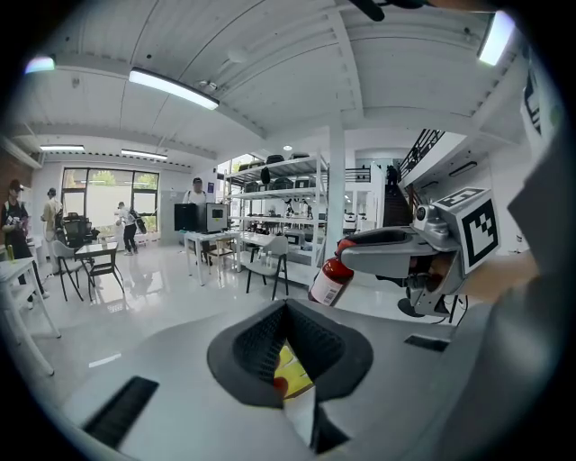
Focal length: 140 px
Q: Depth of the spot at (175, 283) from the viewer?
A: 1.76 m
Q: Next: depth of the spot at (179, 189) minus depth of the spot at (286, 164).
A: 2.30 m
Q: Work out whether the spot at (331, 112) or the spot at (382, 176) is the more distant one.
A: the spot at (382, 176)
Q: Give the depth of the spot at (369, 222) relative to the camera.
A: 4.19 m
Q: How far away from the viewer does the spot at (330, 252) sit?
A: 2.17 m
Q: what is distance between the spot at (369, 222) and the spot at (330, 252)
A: 2.94 m
